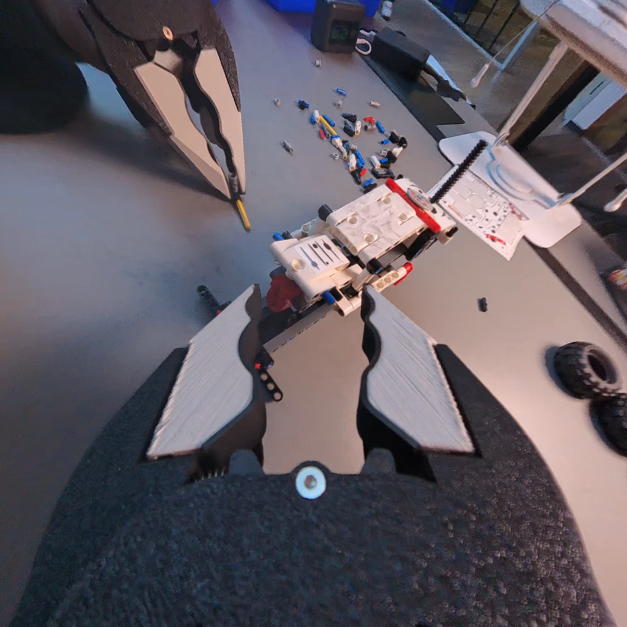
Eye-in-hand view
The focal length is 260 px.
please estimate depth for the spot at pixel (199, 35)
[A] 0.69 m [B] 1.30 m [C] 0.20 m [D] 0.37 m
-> C
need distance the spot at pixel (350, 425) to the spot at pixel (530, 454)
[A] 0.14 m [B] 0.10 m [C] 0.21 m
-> A
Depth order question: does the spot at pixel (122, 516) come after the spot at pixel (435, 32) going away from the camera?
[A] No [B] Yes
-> A
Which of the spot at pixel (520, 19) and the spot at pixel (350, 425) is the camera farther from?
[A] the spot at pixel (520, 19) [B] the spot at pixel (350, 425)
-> A
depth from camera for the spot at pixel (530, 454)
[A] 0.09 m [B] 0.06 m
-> B
